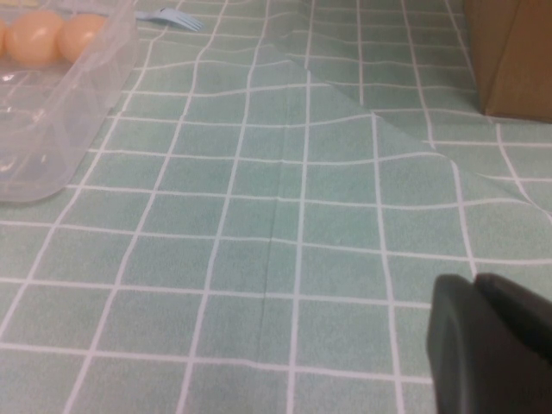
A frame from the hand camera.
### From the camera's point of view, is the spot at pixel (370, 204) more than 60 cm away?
no

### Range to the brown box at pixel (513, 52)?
That's 35.3 cm.

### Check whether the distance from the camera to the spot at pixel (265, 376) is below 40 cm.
yes

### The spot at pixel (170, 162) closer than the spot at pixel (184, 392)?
no

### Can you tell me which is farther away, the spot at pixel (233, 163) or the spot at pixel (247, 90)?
The spot at pixel (247, 90) sits farther back.

